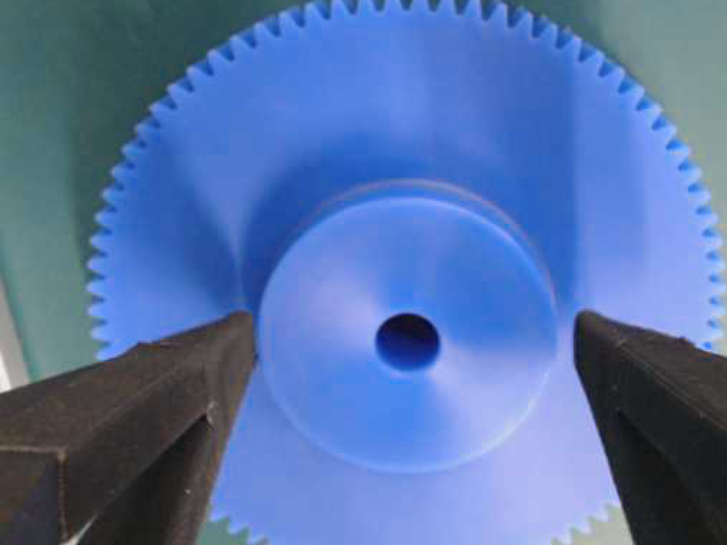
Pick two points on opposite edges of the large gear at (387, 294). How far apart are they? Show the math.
Physical span: about 13.5 cm
Edges: (243, 526), (554, 28)
Apparent span = sqrt((554 - 243)^2 + (526 - 28)^2) = 587 px
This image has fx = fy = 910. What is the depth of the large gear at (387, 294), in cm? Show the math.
Distance = focal length * physical span / apparent span = 910 * 13.5 / 587 = 20.9 cm
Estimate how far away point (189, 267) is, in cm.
19.7
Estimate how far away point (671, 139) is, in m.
0.20
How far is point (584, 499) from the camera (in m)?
0.22
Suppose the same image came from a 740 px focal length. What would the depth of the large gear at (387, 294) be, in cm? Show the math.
Distance = focal length * physical span / apparent span = 740 * 13.5 / 587 = 17.0 cm
